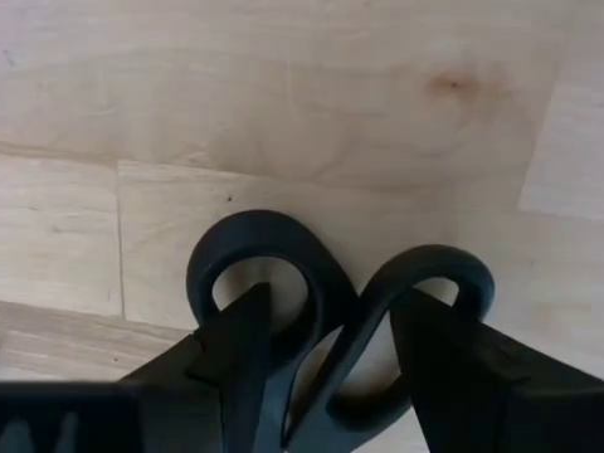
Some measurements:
What distance is the black-handled scissors located at (x=335, y=422) from the robot's fingertips?
[A] 17 mm
[B] 33 mm
B
